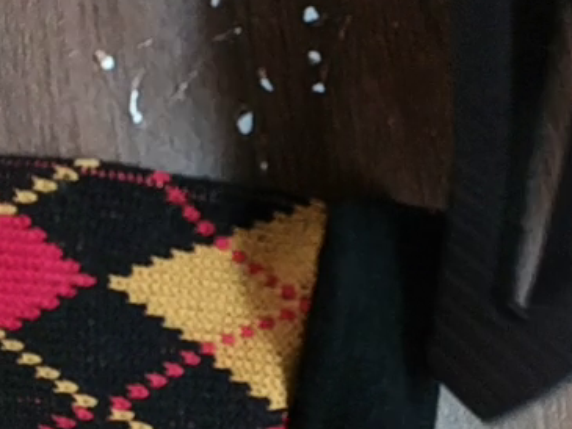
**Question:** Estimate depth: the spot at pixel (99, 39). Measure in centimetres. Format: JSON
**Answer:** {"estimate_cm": 8.1}

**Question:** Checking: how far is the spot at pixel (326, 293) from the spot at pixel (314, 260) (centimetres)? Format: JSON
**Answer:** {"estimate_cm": 0.6}

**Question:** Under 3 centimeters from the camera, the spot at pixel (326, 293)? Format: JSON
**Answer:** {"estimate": false}

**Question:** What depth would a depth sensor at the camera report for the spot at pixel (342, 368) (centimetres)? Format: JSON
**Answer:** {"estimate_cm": 8.2}

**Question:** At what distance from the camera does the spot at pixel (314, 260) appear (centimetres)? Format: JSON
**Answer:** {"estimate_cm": 8.6}

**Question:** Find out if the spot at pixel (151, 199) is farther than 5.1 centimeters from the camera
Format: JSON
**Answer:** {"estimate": true}

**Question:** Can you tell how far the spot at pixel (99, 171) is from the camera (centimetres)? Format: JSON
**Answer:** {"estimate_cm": 7.7}

